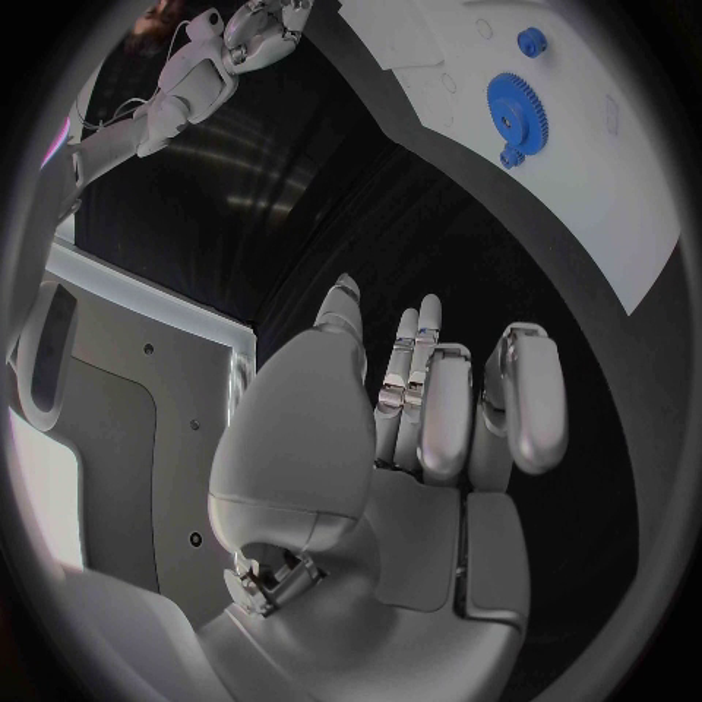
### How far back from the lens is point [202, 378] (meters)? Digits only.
1.065

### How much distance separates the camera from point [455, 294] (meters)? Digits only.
0.396

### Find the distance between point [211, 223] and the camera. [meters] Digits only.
0.822

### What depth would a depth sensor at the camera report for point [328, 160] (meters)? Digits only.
0.749

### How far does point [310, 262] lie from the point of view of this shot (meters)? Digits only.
0.960

